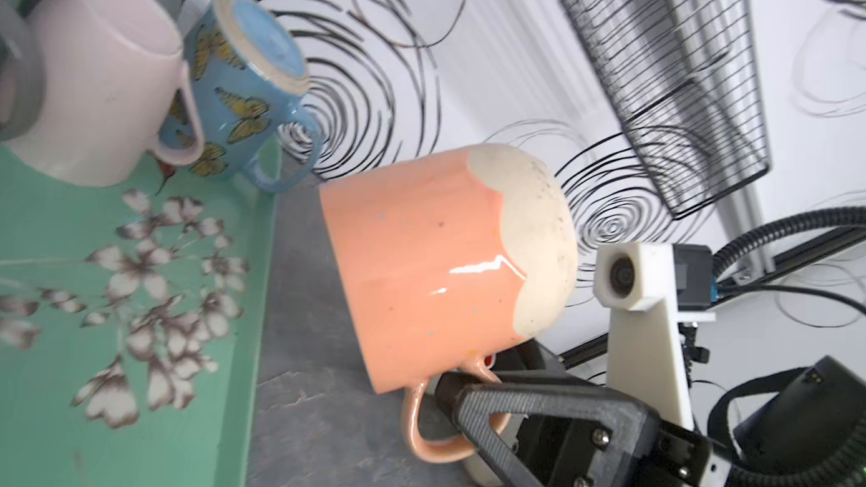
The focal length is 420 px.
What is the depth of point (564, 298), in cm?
16.8
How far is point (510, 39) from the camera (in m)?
0.473
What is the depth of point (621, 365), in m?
0.219
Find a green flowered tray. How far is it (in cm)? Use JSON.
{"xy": [46, 323], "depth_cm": 22.6}
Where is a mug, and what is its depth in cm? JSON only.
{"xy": [449, 229], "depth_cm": 15.0}
